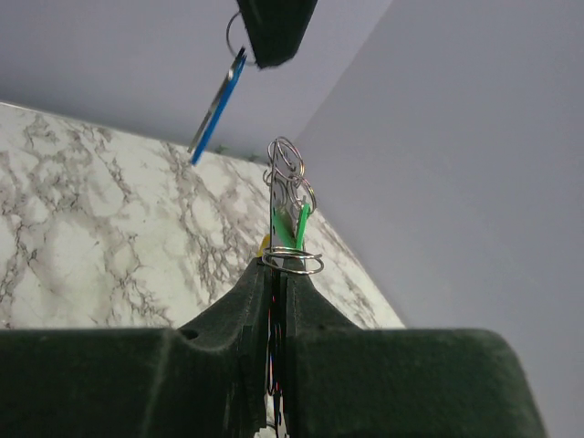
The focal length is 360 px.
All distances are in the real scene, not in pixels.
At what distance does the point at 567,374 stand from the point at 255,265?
0.651m

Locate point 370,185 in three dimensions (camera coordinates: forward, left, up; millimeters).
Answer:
(813, -173, 82)

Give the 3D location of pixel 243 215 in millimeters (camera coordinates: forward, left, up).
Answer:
(668, 96, 11)

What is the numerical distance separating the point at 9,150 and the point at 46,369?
55.5 centimetres

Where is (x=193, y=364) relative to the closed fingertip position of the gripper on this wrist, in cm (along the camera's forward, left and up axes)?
(-10.8, 0.6, 0.3)

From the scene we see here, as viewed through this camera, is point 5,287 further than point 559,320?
No

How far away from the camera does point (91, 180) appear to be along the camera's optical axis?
0.502 meters

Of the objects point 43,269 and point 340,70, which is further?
point 340,70

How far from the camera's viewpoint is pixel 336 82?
890 millimetres

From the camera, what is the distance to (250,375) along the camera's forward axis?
77 millimetres

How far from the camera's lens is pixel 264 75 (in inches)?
30.27

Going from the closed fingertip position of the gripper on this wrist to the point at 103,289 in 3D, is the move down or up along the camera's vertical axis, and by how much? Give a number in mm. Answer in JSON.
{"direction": "down", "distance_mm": 56}

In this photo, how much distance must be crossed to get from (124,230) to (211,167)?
0.286 metres

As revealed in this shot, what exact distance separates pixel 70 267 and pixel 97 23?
1.290 ft

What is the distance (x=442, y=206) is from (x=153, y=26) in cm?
61.3

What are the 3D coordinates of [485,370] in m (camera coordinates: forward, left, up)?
(0.030, -0.016, -0.013)

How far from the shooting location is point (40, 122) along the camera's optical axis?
0.524m

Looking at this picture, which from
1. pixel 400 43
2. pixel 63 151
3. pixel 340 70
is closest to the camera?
pixel 63 151

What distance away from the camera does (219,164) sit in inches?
29.75

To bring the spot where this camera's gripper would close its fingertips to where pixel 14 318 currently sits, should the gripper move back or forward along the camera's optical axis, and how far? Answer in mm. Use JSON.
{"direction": "forward", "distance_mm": 172}

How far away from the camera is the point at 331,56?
821 millimetres

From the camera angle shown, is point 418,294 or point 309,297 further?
point 418,294

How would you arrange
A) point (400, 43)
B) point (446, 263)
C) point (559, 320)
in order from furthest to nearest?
1. point (400, 43)
2. point (446, 263)
3. point (559, 320)

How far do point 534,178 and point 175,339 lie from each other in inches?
27.64

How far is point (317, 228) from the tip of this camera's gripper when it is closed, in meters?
0.664

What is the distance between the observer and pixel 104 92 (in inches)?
24.55

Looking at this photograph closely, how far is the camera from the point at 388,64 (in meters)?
0.795
